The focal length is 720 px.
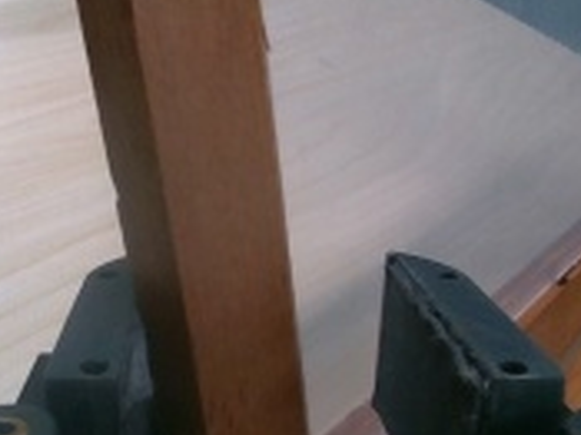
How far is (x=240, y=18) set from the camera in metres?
0.072

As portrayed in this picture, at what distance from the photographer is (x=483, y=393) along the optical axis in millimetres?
73

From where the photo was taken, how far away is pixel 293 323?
82 mm

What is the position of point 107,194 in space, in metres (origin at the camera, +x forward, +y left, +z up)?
(0.246, 0.064, 0.008)

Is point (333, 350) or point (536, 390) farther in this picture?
point (333, 350)

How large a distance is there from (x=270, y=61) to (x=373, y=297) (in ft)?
0.123

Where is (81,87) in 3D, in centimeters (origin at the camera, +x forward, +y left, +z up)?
(29.2, 8.6, 5.3)

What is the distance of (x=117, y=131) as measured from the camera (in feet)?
0.223

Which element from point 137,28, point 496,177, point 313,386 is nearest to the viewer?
point 137,28

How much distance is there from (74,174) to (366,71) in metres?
0.172

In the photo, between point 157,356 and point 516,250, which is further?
point 516,250

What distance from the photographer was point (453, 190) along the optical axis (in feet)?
0.426

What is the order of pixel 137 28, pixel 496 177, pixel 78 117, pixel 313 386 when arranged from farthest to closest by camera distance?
pixel 78 117, pixel 496 177, pixel 313 386, pixel 137 28

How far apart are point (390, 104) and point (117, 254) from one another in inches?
5.61

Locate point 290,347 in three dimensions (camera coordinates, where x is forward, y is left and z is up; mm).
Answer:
(82, 0, -15)

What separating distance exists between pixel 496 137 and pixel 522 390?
8.2 cm

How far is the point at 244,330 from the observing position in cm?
7.6

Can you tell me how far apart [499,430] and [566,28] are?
12.4 cm

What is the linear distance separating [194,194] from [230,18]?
0.057 ft

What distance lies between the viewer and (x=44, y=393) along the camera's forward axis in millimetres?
70

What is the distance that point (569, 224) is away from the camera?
18.6 cm

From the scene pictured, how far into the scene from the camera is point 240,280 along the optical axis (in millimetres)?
75

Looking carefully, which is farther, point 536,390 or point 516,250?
point 516,250
